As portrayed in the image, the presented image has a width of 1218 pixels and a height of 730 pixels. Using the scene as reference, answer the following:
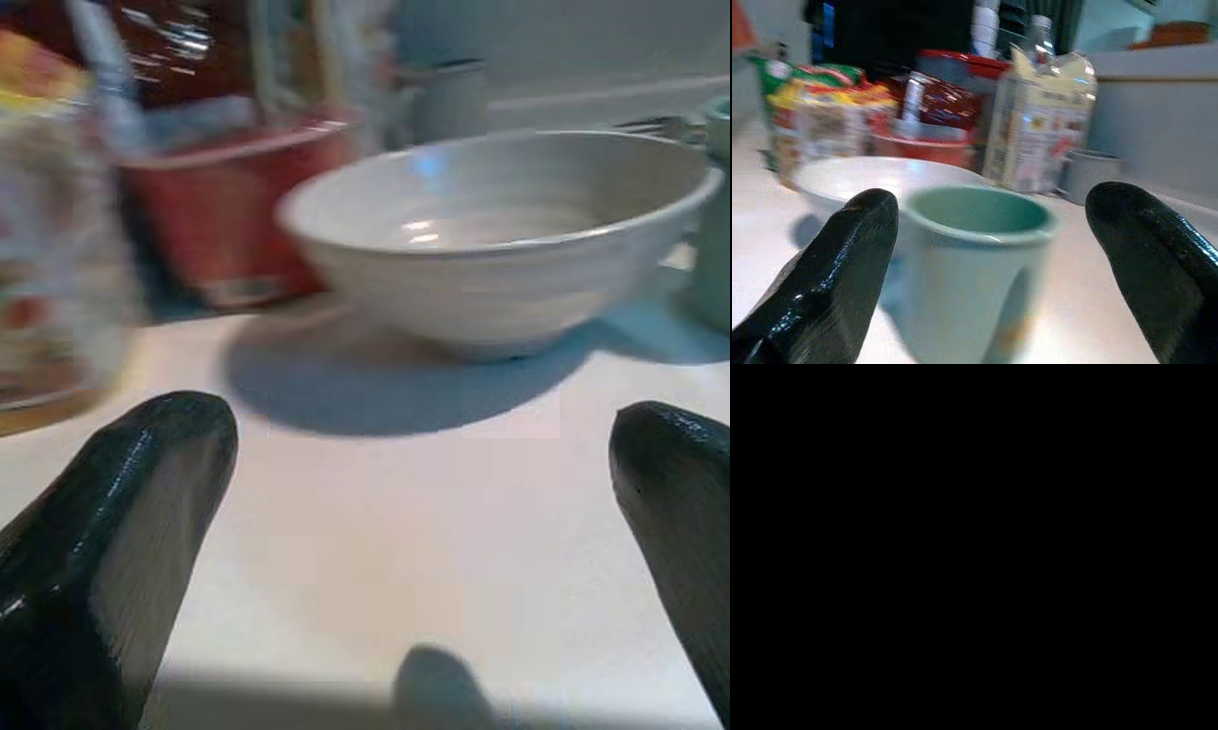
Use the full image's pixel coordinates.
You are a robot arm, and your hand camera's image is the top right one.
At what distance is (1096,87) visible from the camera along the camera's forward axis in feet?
1.796

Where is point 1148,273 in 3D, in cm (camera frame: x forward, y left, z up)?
(7.3, -4.2, -2.3)

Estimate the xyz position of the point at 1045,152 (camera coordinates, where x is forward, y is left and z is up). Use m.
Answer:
(0.497, -0.116, 0.043)

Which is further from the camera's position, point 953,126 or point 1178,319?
point 953,126

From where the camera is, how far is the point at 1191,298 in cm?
6.0

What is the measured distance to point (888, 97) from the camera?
45.9 cm

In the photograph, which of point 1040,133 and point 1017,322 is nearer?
point 1017,322

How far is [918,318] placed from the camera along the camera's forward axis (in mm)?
143

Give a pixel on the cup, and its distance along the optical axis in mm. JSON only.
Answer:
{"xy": [971, 266], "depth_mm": 135}

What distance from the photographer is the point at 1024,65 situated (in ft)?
1.553

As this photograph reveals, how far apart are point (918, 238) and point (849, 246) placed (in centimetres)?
6.6

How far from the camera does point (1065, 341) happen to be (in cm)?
18.6

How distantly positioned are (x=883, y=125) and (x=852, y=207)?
390 mm

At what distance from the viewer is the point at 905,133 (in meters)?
0.467

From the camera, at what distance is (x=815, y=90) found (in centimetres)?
40.1

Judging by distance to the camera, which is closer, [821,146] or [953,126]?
[821,146]

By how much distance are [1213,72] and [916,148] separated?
1.314ft

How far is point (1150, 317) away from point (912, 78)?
47.1cm
